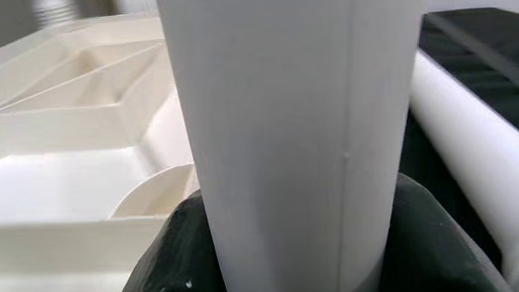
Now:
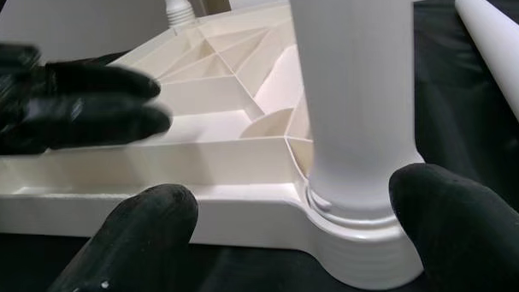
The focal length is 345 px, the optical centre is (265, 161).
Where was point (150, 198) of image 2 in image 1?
on the gripper
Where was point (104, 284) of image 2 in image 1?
on the gripper
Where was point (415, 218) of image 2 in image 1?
on the gripper
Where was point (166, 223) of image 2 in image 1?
on the gripper
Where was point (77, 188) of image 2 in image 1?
out of view
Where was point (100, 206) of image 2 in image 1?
out of view
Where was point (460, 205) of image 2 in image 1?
on the gripper
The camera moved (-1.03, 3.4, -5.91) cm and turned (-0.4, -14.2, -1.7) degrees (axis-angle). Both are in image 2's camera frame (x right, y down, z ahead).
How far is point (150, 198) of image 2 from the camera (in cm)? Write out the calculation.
Same point in image 1: it moves with the camera, so can't triangulate
Estimated depth ~ 8.3 cm
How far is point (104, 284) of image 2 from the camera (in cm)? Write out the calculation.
Same point in image 1: it moves with the camera, so can't triangulate
Estimated depth ~ 5.8 cm
